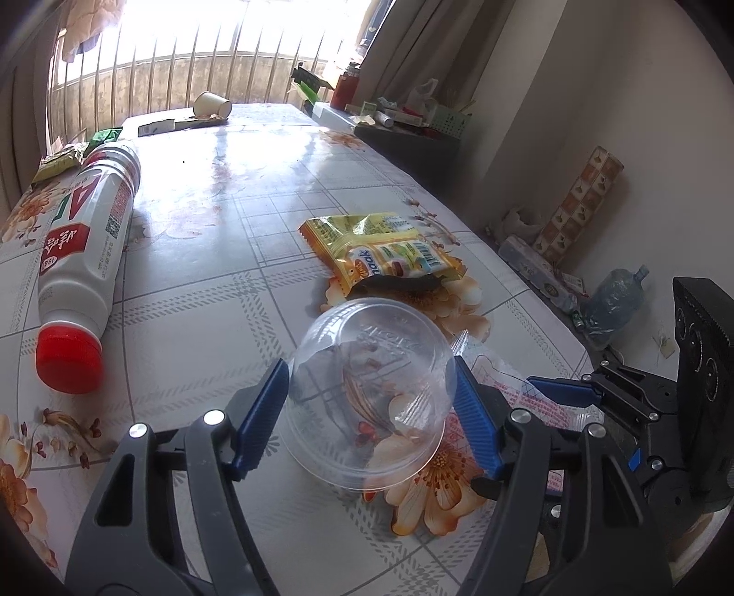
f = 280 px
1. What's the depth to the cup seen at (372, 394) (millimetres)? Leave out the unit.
112
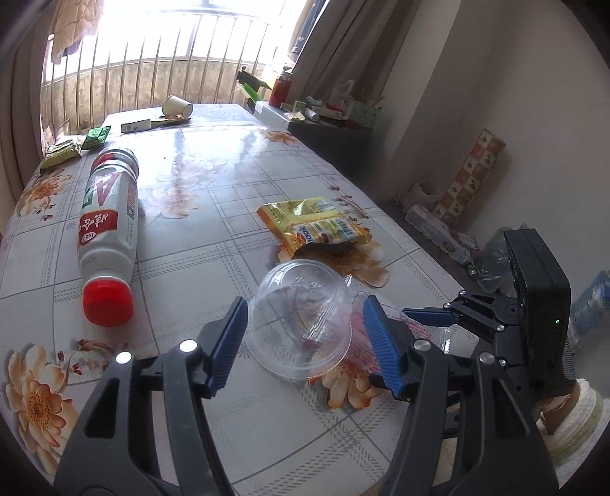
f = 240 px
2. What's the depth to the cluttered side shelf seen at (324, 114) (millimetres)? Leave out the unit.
1054
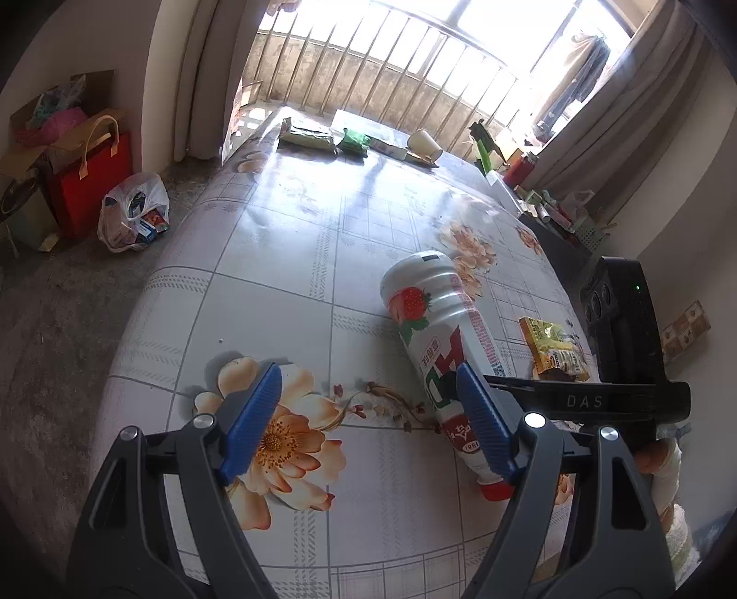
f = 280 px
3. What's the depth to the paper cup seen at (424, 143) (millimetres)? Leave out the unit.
688
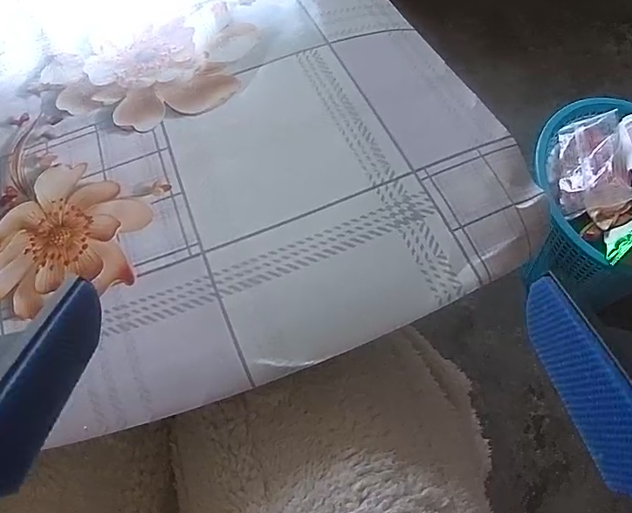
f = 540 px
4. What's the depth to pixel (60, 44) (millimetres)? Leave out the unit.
296
